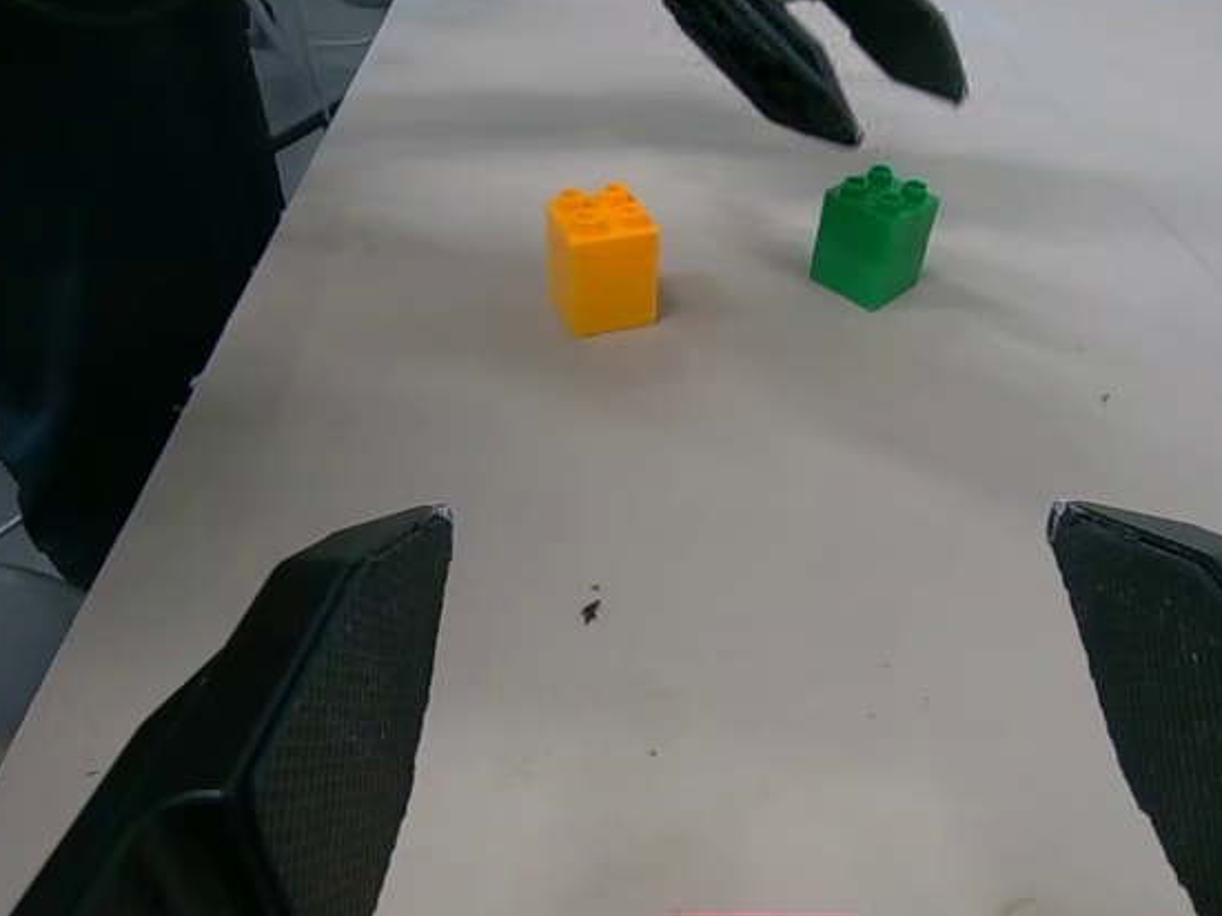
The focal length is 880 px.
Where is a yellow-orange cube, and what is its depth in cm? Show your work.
Location: (604, 238)
Edges: (600, 195), (609, 332)
Size in the image = √((609 - 600)² + (332 - 195)²) = 137 px
Physical size ≈ 4.7 cm
Distance from the camera = focal length · physical size / size in the image = 880 · 4.7 / 137 = 30.2 cm
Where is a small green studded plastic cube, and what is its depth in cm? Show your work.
Location: (874, 225)
Edges: (855, 303), (889, 170)
Size in the image = √((889 - 855)² + (303 - 170)²) = 137 px
Physical size ≈ 5.1 cm
Distance from the camera = focal length · physical size / size in the image = 880 · 5.1 / 137 = 32.8 cm
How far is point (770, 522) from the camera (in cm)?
24.5
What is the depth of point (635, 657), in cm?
20.9
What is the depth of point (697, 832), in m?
0.179
